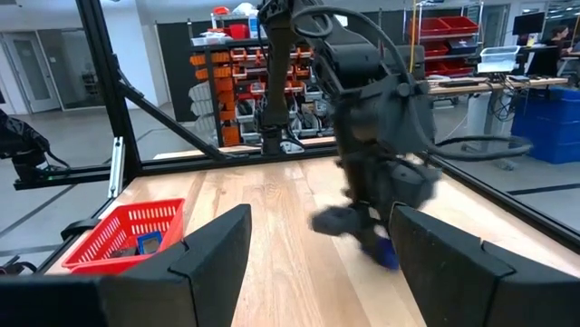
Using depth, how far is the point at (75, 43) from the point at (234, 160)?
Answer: 5.38m or so.
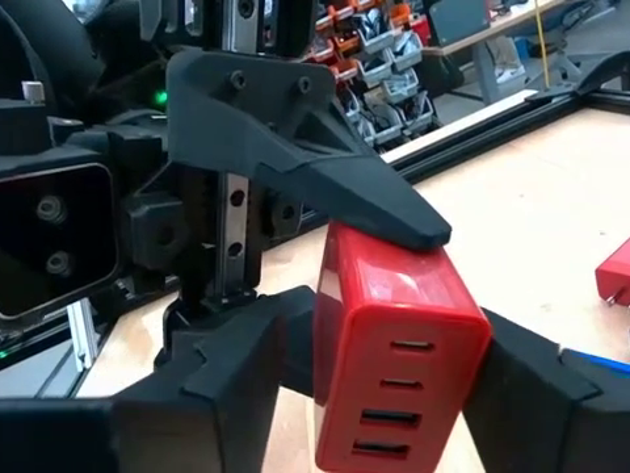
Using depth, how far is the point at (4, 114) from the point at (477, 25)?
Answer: 2.22m or so.
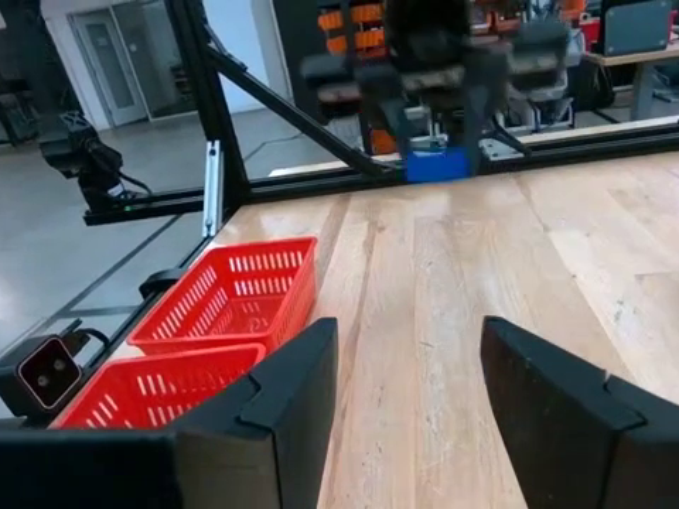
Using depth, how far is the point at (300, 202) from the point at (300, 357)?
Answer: 0.63m or so.
